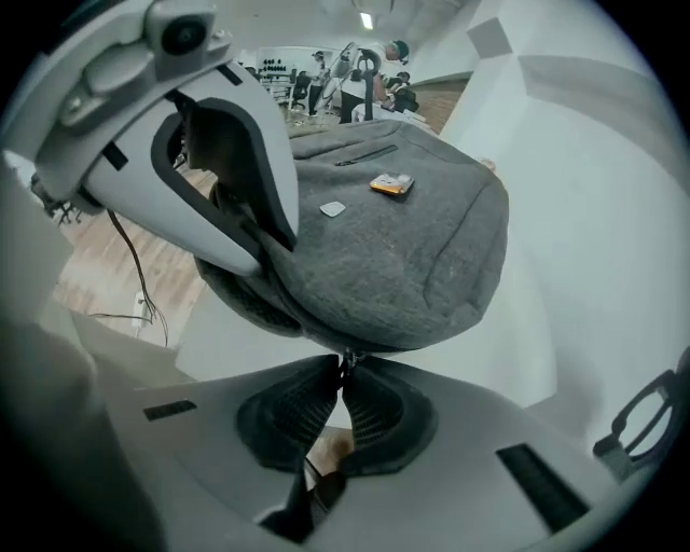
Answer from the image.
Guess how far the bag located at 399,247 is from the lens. 5.7 inches.
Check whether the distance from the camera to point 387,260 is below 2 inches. Nope.
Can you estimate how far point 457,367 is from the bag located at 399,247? 5.5 inches.
